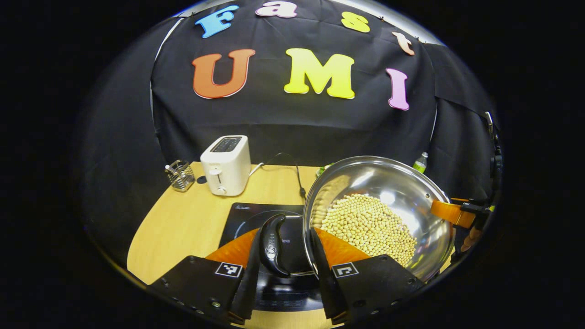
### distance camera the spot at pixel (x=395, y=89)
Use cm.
49.7cm

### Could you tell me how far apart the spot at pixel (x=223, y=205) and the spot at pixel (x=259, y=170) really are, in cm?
23.9cm

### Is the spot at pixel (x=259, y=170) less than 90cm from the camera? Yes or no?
yes

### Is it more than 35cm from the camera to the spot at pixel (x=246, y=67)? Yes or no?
yes

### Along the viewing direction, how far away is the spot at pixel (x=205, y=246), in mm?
248mm

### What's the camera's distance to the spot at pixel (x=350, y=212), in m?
0.216m

